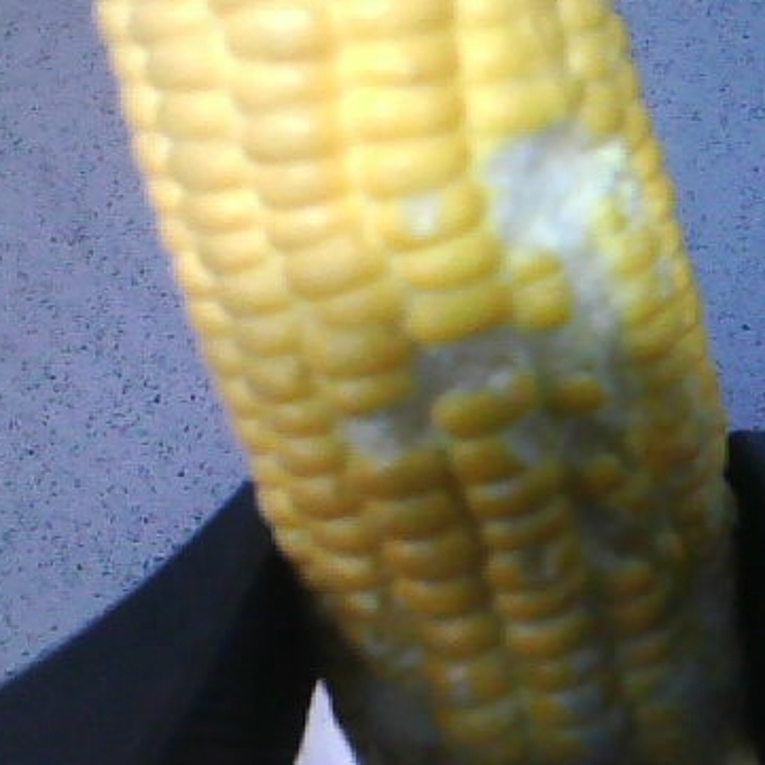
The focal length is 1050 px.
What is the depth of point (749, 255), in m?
0.482
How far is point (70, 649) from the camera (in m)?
0.078
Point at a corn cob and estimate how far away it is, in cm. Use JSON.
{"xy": [393, 143], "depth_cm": 8.0}
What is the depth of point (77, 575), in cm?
43.2
